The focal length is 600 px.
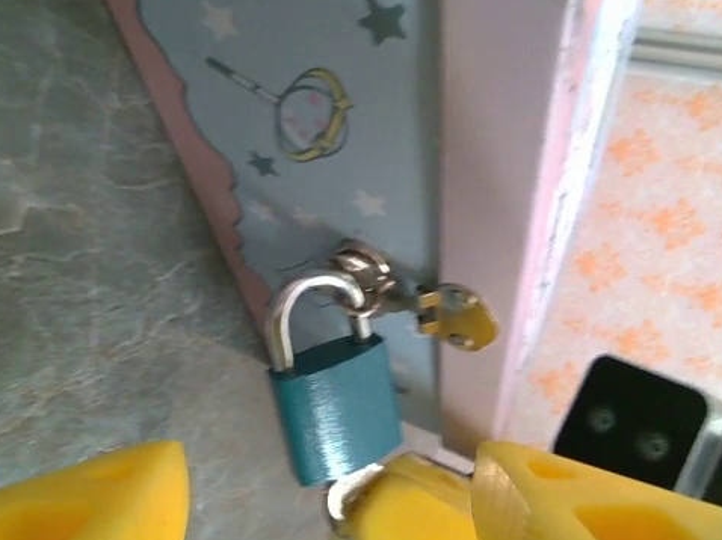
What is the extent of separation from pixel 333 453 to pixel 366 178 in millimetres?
56

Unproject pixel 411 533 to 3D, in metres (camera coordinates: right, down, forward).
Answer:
(0.010, 0.055, 0.127)

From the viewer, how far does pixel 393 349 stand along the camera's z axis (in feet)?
0.424

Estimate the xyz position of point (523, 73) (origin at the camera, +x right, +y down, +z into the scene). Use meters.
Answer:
(0.019, -0.024, 0.071)

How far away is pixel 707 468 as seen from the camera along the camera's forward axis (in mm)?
178

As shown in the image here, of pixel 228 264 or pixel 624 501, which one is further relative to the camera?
pixel 228 264

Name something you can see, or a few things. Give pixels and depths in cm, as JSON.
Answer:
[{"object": "key", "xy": [352, 493], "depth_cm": 13.2}, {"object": "padlock", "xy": [333, 408], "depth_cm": 11.6}]

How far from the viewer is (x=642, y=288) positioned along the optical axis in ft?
2.206

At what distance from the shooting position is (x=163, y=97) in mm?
109

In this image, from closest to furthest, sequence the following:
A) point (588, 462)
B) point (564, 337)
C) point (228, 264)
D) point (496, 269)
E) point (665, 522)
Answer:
point (665, 522)
point (496, 269)
point (228, 264)
point (588, 462)
point (564, 337)

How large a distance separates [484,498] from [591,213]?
2.203ft

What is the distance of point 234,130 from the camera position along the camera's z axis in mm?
106

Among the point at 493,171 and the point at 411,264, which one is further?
the point at 411,264

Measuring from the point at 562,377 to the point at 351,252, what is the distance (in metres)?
0.619

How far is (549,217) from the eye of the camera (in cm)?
8.9

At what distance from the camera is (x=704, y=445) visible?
179mm

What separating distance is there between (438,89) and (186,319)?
91 mm

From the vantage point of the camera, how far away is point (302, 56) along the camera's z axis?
0.086m
